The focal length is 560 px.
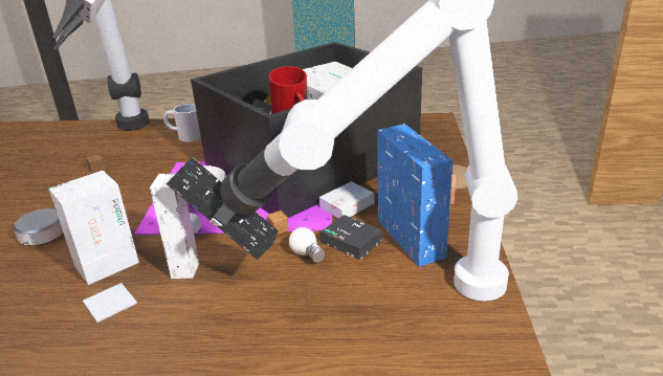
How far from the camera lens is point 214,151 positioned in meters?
1.24

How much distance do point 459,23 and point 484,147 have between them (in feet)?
0.59

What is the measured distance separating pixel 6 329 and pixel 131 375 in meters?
0.25

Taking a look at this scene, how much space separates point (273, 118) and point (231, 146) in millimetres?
189

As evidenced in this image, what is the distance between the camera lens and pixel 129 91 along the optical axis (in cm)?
149.3

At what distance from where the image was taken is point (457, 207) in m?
1.13

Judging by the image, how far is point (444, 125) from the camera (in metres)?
1.48

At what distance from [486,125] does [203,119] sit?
0.68 metres

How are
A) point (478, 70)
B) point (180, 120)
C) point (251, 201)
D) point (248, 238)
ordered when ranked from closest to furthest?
1. point (478, 70)
2. point (251, 201)
3. point (248, 238)
4. point (180, 120)

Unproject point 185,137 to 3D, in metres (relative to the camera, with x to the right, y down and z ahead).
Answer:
(-0.373, -0.130, 1.455)

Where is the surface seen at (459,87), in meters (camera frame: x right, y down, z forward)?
(0.172, -0.135, 0.740)

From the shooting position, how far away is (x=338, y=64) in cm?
136.1

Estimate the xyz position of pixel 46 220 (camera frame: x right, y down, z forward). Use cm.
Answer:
(-54.3, 6.2, 109.5)

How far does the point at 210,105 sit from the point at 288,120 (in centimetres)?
53.6

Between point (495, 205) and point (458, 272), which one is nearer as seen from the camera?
point (495, 205)

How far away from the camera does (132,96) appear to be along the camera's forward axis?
4.956 feet

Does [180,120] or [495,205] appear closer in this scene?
[495,205]

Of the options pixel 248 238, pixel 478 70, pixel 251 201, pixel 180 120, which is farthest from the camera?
pixel 180 120

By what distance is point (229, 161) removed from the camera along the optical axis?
1.20m

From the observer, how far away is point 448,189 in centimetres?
91.1

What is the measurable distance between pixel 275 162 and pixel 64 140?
39.42 inches

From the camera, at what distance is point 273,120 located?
100.6 cm

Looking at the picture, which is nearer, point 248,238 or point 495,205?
point 495,205
